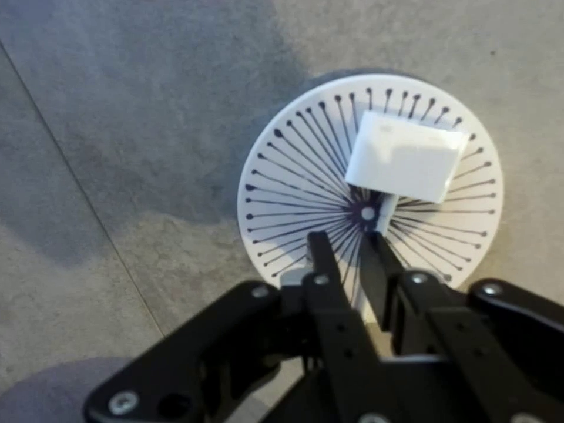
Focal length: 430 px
[request] To reach the white block at (406, 156), does the patterned round disc need to go left or right, judging by the image?
[reply] right
[request] From this view, does the white block at (406, 156) appear narrower than 10 millimetres? Reply YES or NO.
[reply] NO
